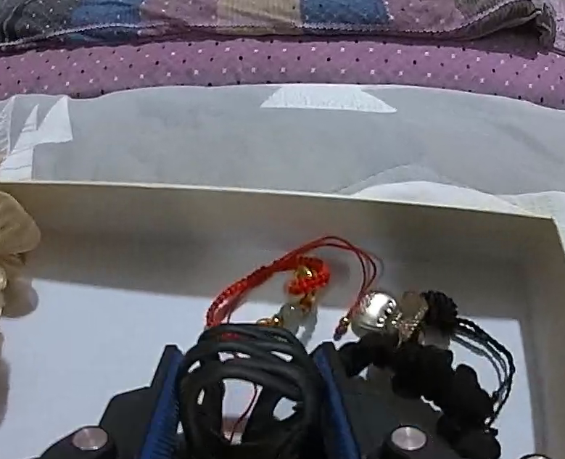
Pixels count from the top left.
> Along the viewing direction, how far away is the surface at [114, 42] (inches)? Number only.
31.3
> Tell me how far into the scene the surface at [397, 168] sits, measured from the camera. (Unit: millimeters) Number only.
205
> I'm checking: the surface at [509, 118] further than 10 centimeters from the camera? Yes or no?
yes
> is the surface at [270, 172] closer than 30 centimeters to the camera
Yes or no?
yes
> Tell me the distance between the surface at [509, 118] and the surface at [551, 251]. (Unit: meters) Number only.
0.118
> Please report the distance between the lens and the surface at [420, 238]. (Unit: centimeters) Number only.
15.6
